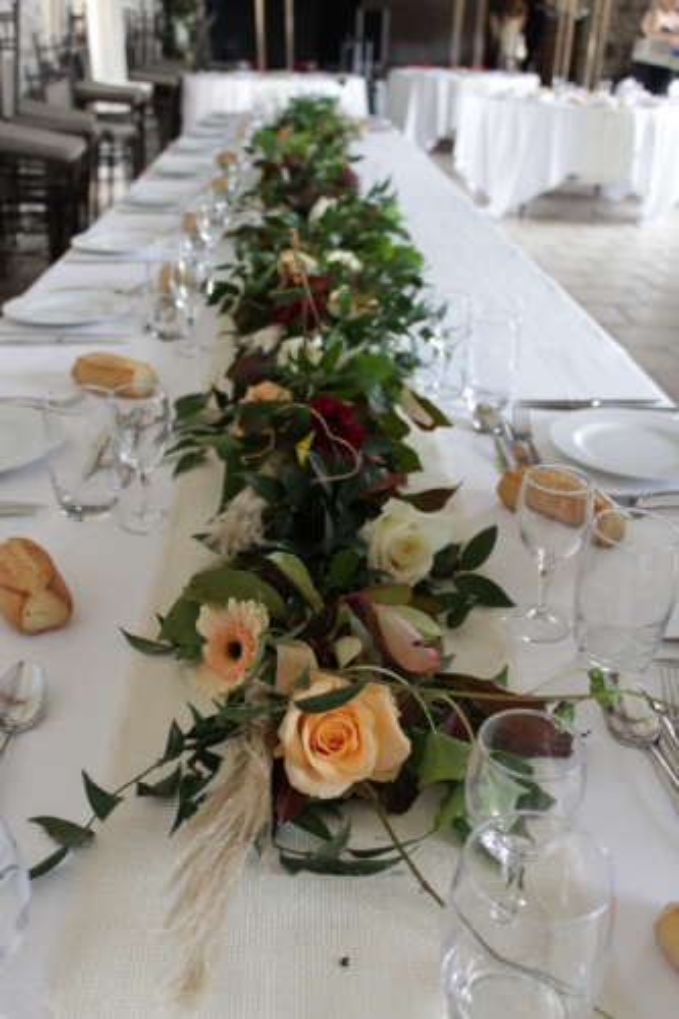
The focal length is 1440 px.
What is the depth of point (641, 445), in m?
1.566
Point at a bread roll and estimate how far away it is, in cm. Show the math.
Position in the image: (557, 500)
Endpoints: (502, 477), (622, 524)
Size in pixels = sqrt((622 - 502)^2 + (524 - 477)^2) = 129 px
Real size: about 10.9 cm
Distance = focal length * real size / size in pixels = 1440 * 10.9 / 129 = 121.7 cm
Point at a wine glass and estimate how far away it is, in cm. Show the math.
Position in the image: (549, 541)
Endpoints: (535, 642), (561, 467)
Size in pixels = sqrt((561 - 535)^2 + (642 - 467)^2) = 177 px
Real size: about 15.2 cm
Distance = focal length * real size / size in pixels = 1440 * 15.2 / 177 = 123.7 cm
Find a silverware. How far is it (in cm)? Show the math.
Position in the image: (598, 404)
Endpoints: (514, 404), (675, 404)
Size in pixels = 675 - 514 = 161 px
Real size: about 19.2 cm
Distance = focal length * real size / size in pixels = 1440 * 19.2 / 161 = 171.7 cm
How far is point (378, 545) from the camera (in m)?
1.210
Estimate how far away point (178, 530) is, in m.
1.412
